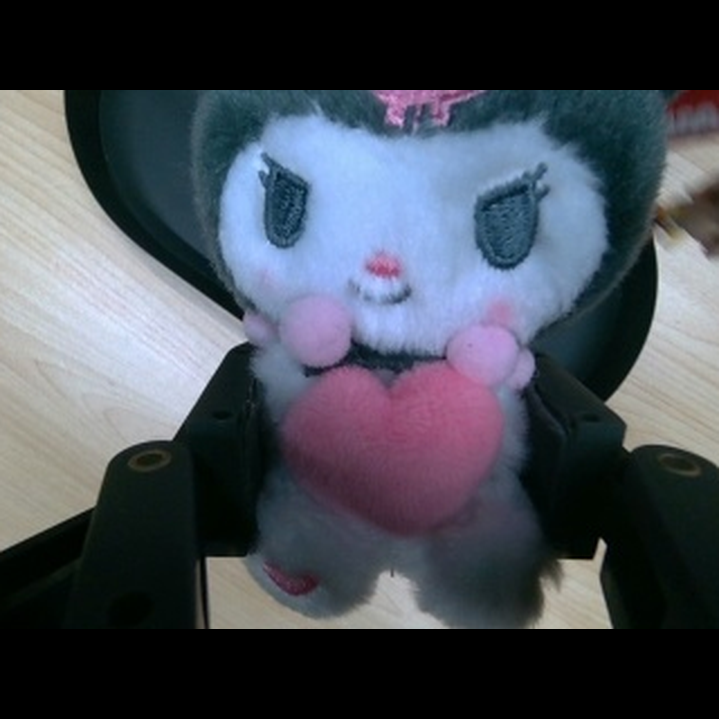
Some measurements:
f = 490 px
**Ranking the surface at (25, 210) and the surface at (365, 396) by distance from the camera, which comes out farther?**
surface at (25, 210)

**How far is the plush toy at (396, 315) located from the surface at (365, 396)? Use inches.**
0.5

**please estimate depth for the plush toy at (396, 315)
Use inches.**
2.9

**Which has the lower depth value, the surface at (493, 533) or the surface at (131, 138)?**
surface at (493, 533)

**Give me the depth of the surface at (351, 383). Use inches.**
2.9

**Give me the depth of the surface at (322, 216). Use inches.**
2.8

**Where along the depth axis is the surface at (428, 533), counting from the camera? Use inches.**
2.9

